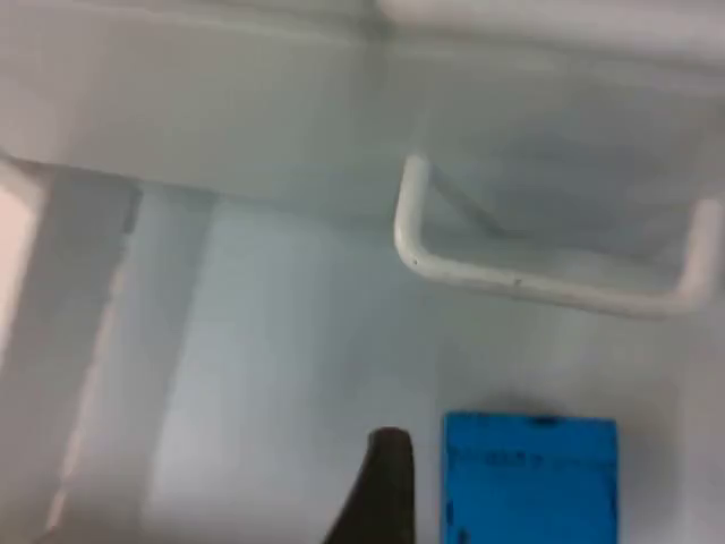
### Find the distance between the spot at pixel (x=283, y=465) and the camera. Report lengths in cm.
26.6cm.

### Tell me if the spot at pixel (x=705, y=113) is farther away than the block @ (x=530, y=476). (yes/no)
No.

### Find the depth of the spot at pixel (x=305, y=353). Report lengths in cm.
26.9cm.

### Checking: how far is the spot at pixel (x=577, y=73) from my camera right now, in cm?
11.6cm.

